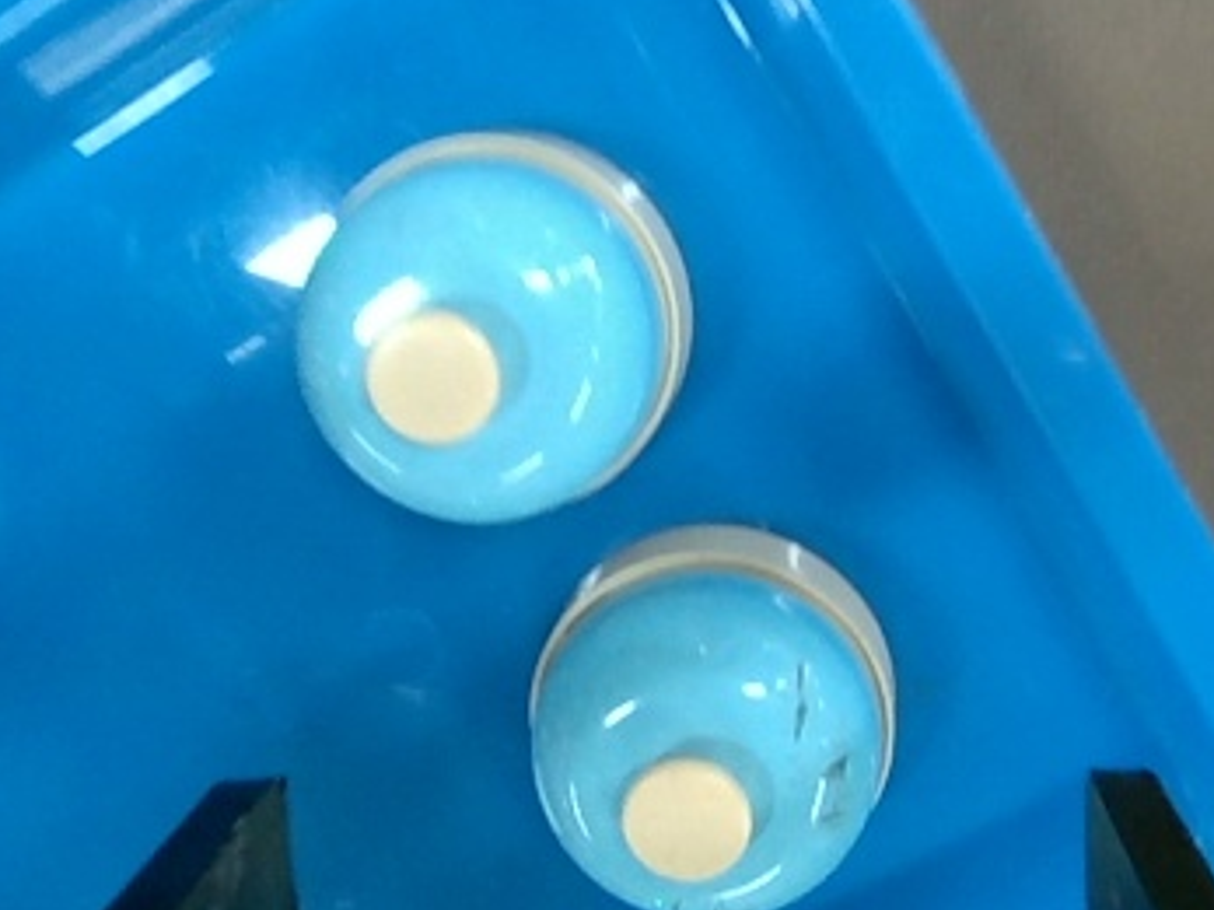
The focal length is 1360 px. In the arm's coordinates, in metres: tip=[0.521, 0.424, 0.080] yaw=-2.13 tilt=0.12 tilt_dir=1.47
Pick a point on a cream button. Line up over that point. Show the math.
Cream button: at (432, 372)
Going straight down, the gripper lands at: (744, 616)
Offset right in the picture ≈ -0.044 m
Offset up in the picture ≈ 0.044 m
Picture right, in the arm's axes = (cos(yaw), sin(yaw)) = (cos(-2.13), sin(-2.13)) = (-0.531, -0.848)
Picture up, in the arm's axes = (-sin(yaw), cos(yaw)) = (0.848, -0.531)
Move = offset right × picture right + offset up × picture up = -0.044 × (-0.531, -0.848) + 0.044 × (0.848, -0.531) = (0.061, 0.014) m
Target = tip + move = (0.521, 0.424) + (0.061, 0.014) = (0.582, 0.438) m
Length of the move = √(0.061² + 0.014²) = 0.063 m
Already lined up (within 0.02 m)? 0.063 ≥ 0.02, so no
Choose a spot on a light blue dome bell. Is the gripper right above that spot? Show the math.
Light blue dome bell: at (495, 334)
Going straight down, the gripper lands at: (744, 616)
Offset right in the picture ≈ -0.035 m
Offset up in the picture ≈ 0.049 m
Picture right, in the arm's axes = (cos(yaw), sin(yaw)) = (cos(-2.13), sin(-2.13)) = (-0.531, -0.848)
Picture up, in the arm's axes = (-sin(yaw), cos(yaw)) = (0.848, -0.531)
Move = offset right × picture right + offset up × picture up = -0.035 × (-0.531, -0.848) + 0.049 × (0.848, -0.531) = (0.060, 0.004) m
Target = tip + move = (0.521, 0.424) + (0.060, 0.004) = (0.581, 0.428) m
Length of the move = √(0.060² + 0.004²) = 0.060 m
Lined up (within 0.02 m)? 0.060 ≥ 0.02, so no
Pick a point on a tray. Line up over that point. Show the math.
Tray: at (5, 495)
Going straight down, the gripper lands at: (744, 616)
Offset right in the picture ≈ -0.141 m
Offset up in the picture ≈ 0.011 m
Picture right, in the arm's axes = (cos(yaw), sin(yaw)) = (cos(-2.13), sin(-2.13)) = (-0.531, -0.848)
Picture up, in the arm's axes = (-sin(yaw), cos(yaw)) = (0.848, -0.531)
Move = offset right × picture right + offset up × picture up = -0.141 × (-0.531, -0.848) + 0.011 × (0.848, -0.531) = (0.084, 0.114) m
Target = tip + move = (0.521, 0.424) + (0.084, 0.114) = (0.605, 0.538) m
Length of the move = √(0.084² + 0.114²) = 0.142 m
Already lined up (within 0.02 m)? 0.142 ≥ 0.02, so no
